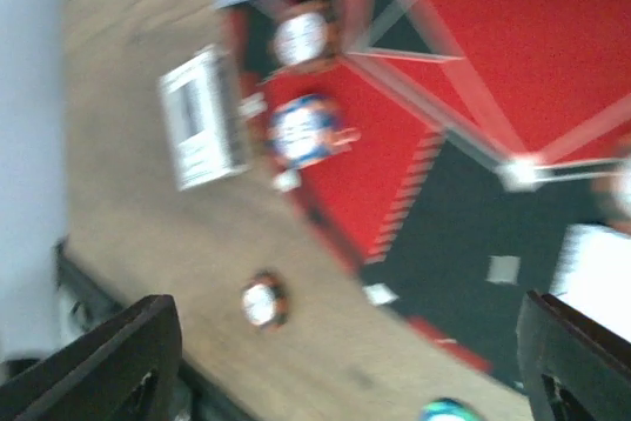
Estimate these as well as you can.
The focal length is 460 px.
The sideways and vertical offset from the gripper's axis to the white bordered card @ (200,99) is 10.7 centimetres to the left and 3.3 centimetres down.
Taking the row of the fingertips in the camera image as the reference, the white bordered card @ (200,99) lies above it.
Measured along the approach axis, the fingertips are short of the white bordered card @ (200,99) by 24.7 centimetres.
